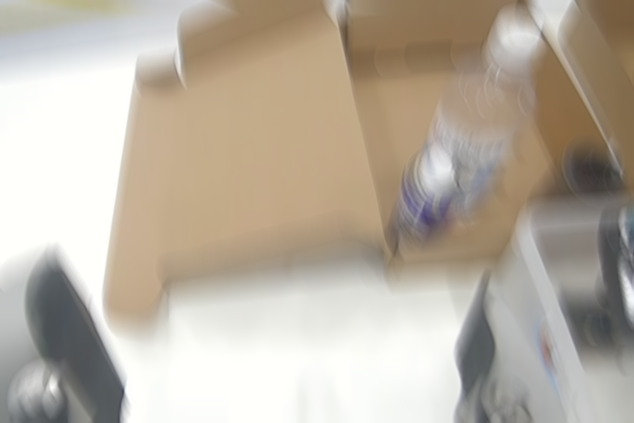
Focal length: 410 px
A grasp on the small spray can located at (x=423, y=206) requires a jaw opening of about 0.042 m.
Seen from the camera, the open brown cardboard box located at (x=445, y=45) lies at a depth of 0.489 m.
